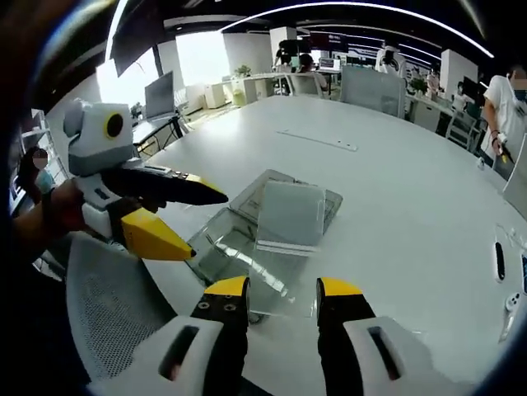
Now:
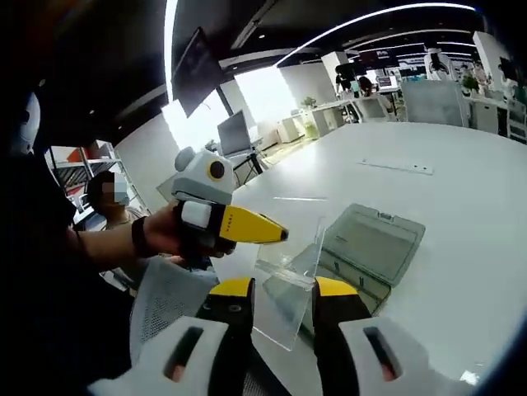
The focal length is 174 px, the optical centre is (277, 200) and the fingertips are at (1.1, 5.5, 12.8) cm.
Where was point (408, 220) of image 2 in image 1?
[325, 189]
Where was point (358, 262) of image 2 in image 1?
[273, 227]
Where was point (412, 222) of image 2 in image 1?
[330, 191]
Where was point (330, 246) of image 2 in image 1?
[243, 210]
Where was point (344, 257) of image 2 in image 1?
[258, 222]
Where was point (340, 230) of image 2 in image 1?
[253, 195]
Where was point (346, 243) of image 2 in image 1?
[258, 208]
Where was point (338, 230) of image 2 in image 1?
[251, 195]
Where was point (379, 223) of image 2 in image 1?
[294, 190]
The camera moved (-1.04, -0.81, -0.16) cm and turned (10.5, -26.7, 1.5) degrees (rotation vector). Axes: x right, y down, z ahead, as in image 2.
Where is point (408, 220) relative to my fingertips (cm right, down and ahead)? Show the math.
Same point in image 1: (325, 189)
Lens distortion: too large to triangulate
Depth by eye ≈ 22.9 cm
Right of the camera ≈ 21.9 cm
Down from the camera ≈ 3.4 cm
From the fingertips = (right, down, depth) - fingertips = (21.9, 3.4, 22.9) - (1.1, 5.5, 12.8) = (20.8, -2.1, 10.1) cm
Between the fingers? no
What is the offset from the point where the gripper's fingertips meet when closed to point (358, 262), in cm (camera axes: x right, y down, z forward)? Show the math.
Same point in image 1: (273, 227)
Lens distortion: too large to triangulate
Depth by eye ≈ 23.5 cm
Right of the camera ≈ 12.6 cm
Down from the camera ≈ 9.6 cm
From the fingertips = (right, down, depth) - fingertips = (12.6, 9.6, 23.5) - (1.1, 5.5, 12.8) = (11.5, 4.1, 10.7) cm
Between the fingers? no
